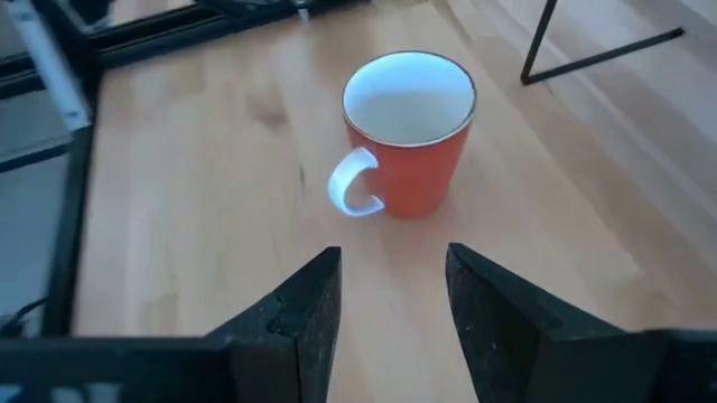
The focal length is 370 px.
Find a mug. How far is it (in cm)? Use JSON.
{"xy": [409, 93], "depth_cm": 26.2}
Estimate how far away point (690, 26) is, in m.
0.42
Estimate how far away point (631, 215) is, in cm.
30.9
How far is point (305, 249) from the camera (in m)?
0.33
